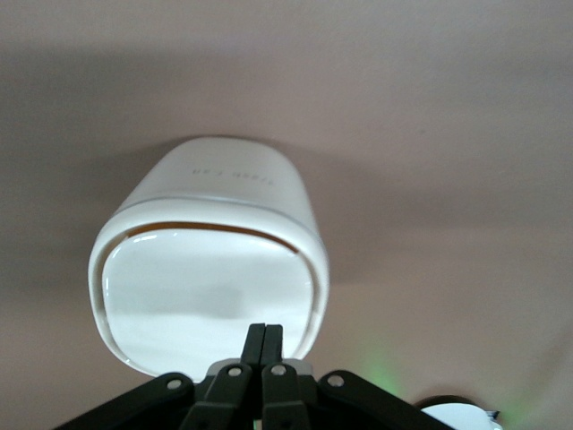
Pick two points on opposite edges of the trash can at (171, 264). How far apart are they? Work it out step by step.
Real size ≈ 12.9 cm
Opposite edges: (88, 283), (319, 233)
Size in pixels = √((319 - 88)² + (283 - 233)²) = 236 px
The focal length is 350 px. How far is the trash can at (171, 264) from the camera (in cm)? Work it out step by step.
Depth = focal length · real size / size in pixels = 350 · 12.9 / 236 = 19.1 cm
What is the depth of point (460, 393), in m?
0.492
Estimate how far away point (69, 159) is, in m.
0.283
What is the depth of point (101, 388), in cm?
44.2
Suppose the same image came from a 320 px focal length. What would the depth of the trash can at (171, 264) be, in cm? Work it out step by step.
Depth = focal length · real size / size in pixels = 320 · 12.9 / 236 = 17.5 cm
